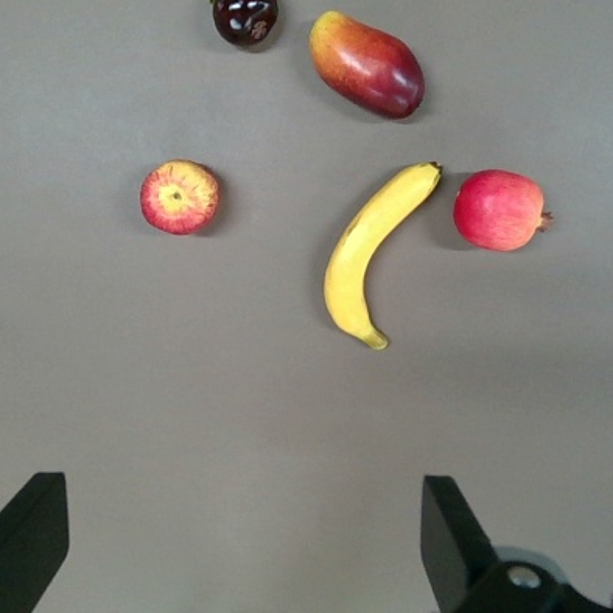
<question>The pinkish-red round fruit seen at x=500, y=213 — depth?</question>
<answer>53 centimeters</answer>
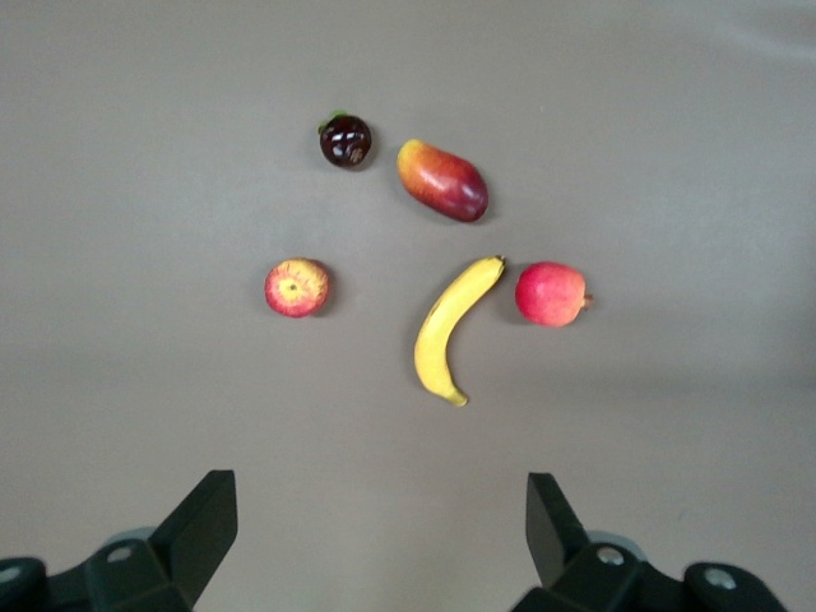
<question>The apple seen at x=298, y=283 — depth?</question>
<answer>57 centimeters</answer>
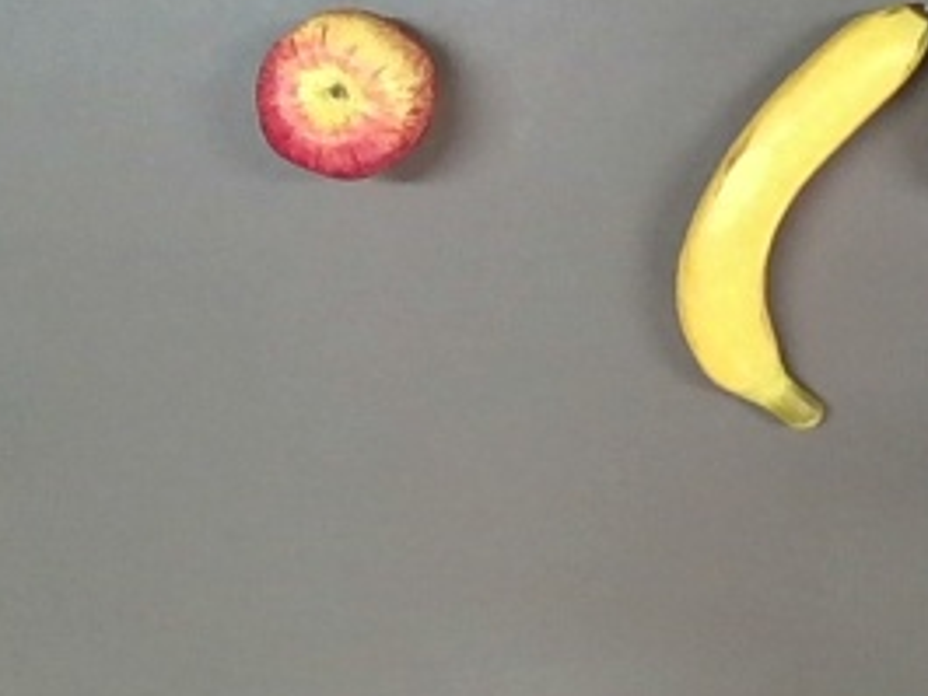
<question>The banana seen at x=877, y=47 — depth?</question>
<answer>56 centimeters</answer>
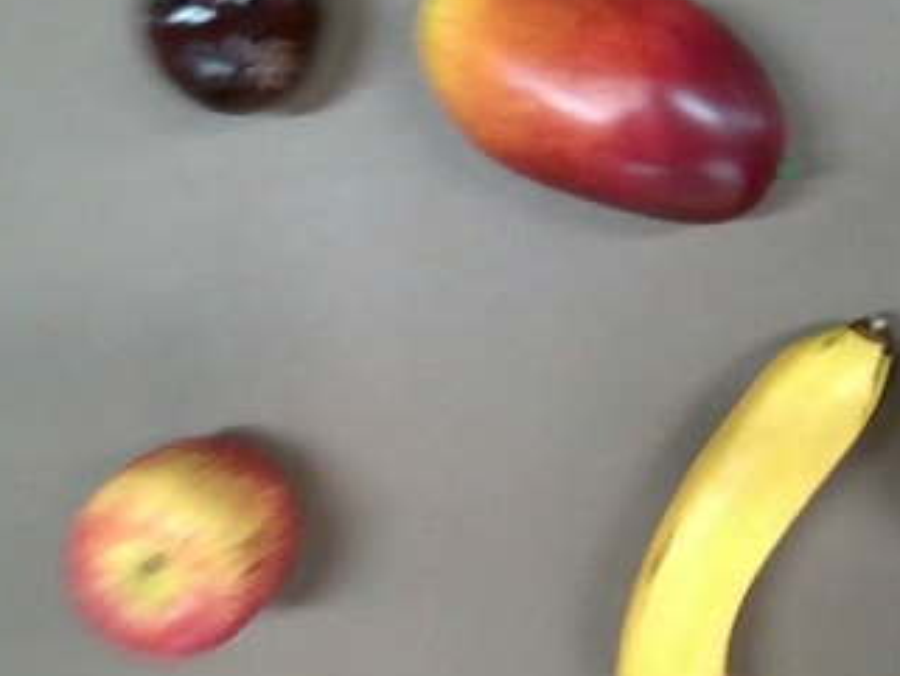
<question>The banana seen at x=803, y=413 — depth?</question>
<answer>34 centimeters</answer>
